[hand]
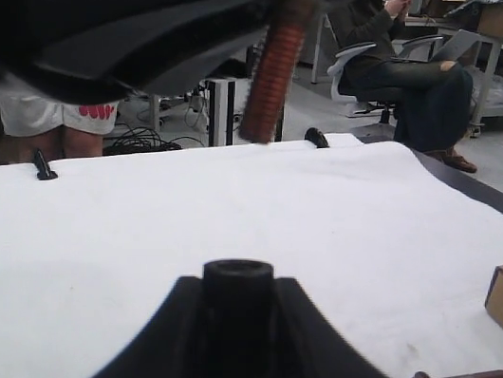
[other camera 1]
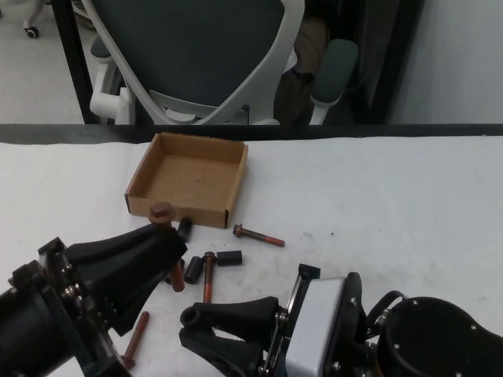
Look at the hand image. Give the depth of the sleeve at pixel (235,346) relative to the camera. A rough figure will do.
Roughly 104 mm
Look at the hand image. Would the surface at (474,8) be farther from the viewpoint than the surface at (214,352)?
Yes
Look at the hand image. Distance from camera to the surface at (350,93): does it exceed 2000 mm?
Yes
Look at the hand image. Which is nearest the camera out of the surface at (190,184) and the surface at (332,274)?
The surface at (332,274)
